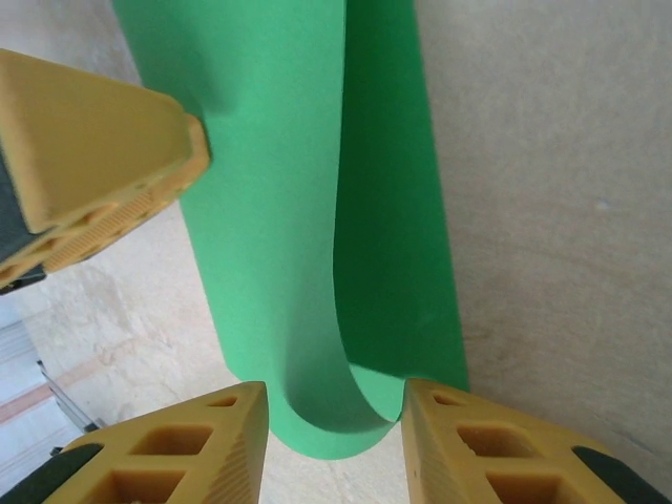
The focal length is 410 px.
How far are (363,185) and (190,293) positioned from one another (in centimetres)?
10.8

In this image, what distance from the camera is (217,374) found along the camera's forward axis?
182 millimetres

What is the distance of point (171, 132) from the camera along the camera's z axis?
9.8cm

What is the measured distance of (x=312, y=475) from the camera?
0.520 ft

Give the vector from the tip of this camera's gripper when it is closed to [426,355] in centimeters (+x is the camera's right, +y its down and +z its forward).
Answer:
(2.1, -1.0, 0.0)

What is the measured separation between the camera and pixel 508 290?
77 mm

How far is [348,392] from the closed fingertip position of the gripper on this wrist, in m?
0.03

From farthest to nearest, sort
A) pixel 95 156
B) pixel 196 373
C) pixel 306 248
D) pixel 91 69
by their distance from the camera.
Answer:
pixel 196 373 > pixel 91 69 > pixel 306 248 > pixel 95 156

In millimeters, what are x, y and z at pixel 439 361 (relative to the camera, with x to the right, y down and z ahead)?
(24, 25, 93)

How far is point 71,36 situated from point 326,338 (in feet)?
0.48

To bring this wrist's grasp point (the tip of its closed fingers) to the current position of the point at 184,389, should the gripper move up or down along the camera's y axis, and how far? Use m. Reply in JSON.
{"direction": "down", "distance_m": 0.041}

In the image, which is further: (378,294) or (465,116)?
(378,294)

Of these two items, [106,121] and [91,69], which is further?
[91,69]

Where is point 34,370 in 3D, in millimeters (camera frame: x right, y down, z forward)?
(-456, 183, 624)

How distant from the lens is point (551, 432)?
0.07 meters

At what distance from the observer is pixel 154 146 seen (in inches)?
3.73

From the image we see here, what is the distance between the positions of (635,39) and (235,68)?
8.1 centimetres

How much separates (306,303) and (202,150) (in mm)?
52

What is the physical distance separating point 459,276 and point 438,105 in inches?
1.30

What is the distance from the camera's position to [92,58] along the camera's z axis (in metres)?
0.15

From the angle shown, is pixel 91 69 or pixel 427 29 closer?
pixel 427 29

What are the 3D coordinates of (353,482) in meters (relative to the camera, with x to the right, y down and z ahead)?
(0.007, 0.079, 0.140)

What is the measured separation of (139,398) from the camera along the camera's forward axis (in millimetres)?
292

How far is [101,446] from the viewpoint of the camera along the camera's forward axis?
6.4 centimetres

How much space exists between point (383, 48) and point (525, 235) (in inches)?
1.64

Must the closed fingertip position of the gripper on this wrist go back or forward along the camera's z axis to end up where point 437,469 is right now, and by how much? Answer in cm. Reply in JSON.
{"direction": "back", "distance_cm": 2.7}

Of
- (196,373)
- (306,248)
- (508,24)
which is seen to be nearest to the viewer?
(508,24)
